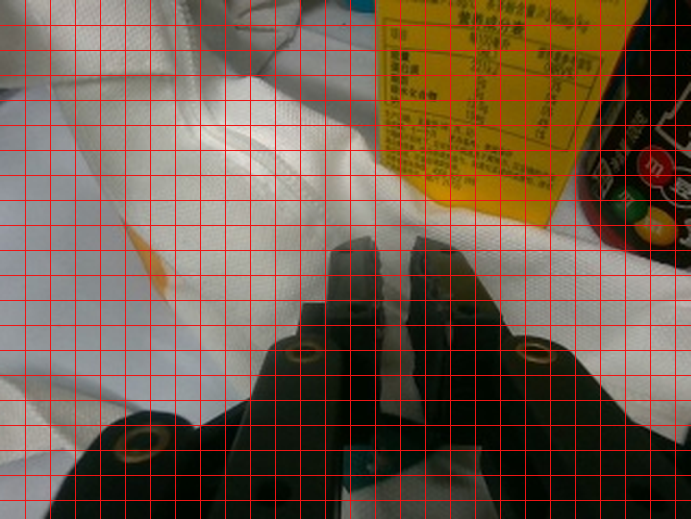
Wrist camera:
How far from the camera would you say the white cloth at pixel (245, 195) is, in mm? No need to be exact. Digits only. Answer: 103
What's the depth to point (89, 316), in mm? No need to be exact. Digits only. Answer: 125
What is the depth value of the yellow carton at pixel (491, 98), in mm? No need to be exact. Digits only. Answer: 86
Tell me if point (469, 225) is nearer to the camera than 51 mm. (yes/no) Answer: no
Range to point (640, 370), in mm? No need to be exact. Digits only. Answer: 92
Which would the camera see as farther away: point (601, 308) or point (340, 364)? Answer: point (601, 308)
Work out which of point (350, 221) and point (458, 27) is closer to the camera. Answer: point (458, 27)
